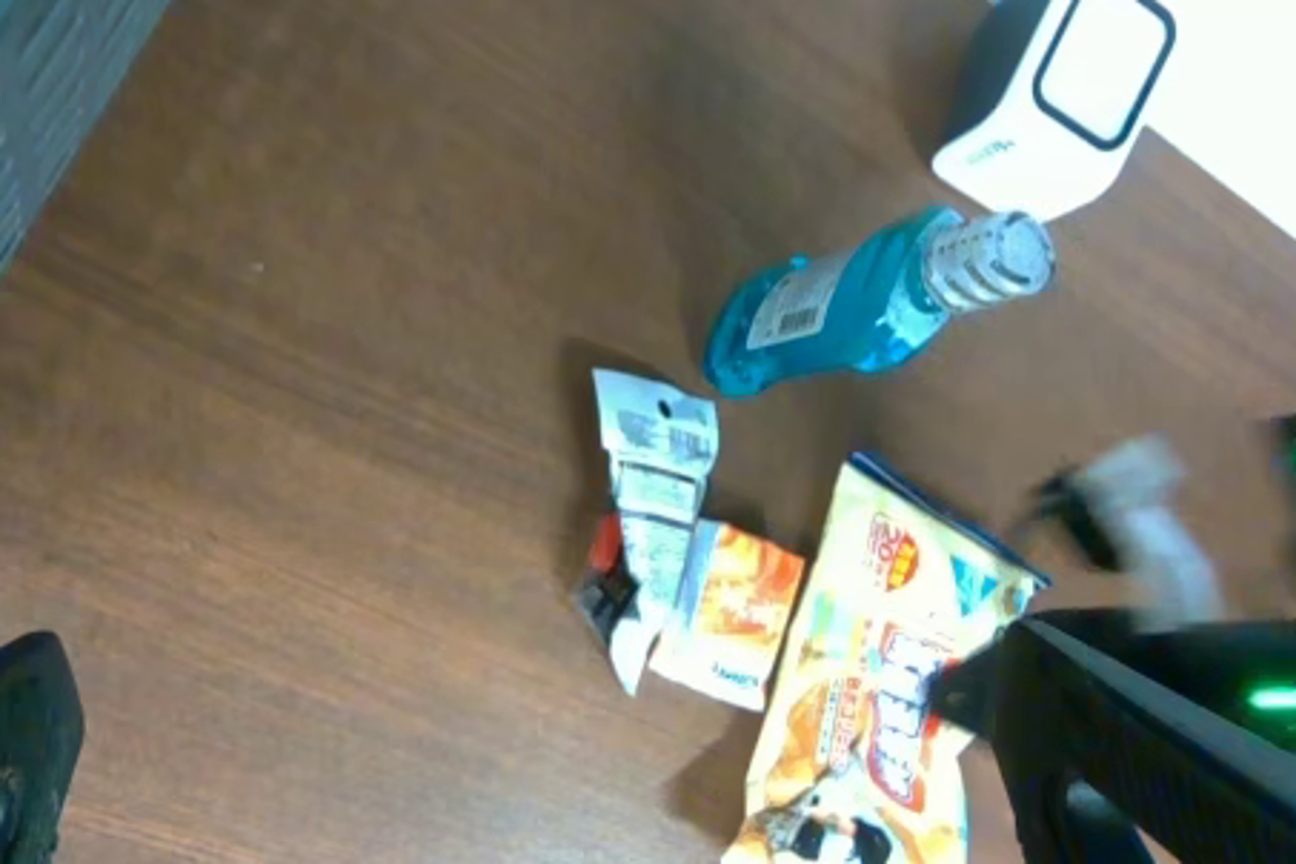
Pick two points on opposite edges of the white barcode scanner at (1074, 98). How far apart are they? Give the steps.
Real size ~ 10.5 cm
Edges: (968, 46), (1137, 130)
Size in the image = sqrt((1137 - 968)**2 + (130 - 46)**2) = 189 px
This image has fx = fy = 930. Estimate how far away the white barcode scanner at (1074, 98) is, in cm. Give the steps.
Depth = focal length * real size / size in the image = 930 * 10.5 / 189 = 51.7 cm
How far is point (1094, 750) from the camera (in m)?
0.078
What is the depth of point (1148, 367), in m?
0.595
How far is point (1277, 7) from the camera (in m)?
0.525
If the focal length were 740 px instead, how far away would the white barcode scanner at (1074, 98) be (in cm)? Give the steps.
Depth = focal length * real size / size in the image = 740 * 10.5 / 189 = 41.1 cm
